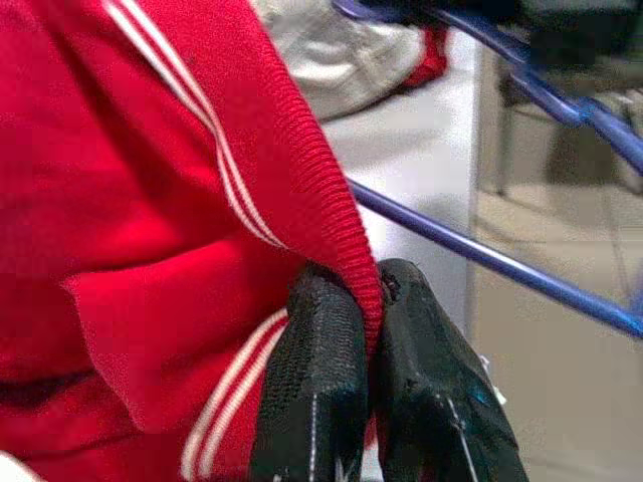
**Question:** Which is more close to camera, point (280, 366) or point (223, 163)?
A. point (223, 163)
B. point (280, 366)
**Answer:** B. point (280, 366)

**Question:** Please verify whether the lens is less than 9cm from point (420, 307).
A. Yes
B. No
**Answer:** A. Yes

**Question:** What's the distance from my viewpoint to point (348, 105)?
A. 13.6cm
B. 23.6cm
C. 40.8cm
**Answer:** C. 40.8cm

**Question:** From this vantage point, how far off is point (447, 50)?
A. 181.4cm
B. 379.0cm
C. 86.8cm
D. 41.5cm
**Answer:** D. 41.5cm

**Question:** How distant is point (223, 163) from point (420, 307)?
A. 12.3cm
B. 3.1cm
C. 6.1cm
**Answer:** C. 6.1cm

